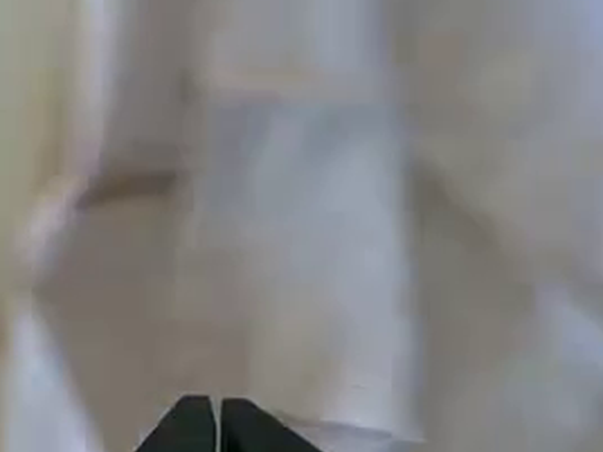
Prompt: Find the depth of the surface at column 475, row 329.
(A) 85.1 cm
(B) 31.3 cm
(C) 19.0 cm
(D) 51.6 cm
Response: B

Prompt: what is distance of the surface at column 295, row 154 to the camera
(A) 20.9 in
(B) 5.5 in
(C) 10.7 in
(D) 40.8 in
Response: C

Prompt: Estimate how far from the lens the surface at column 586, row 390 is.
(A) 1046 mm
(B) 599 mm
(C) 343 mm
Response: C

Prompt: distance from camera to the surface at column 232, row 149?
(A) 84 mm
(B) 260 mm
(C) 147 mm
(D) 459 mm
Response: B

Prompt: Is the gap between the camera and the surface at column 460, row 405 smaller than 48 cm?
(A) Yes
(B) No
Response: A

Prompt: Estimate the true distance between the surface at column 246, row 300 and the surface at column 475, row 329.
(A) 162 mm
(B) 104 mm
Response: B

